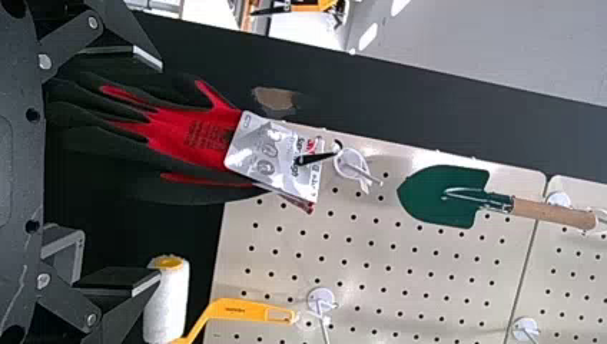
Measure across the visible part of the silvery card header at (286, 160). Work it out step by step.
True size ≈ 8.2 cm
Edge pixels: (233, 140), (319, 173)
Apparent size = √((319 − 233)² + (173 − 140)²) = 92 px
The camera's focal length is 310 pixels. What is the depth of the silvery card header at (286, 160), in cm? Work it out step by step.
Depth = focal length × true size / apparent size = 310 × 8.2 / 92 = 27.6 cm
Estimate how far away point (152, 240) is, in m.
0.39
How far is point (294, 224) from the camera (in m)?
0.38
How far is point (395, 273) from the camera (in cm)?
39.4
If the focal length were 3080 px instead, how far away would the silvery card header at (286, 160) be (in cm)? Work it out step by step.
Depth = focal length × true size / apparent size = 3080 × 8.2 / 92 = 274.5 cm
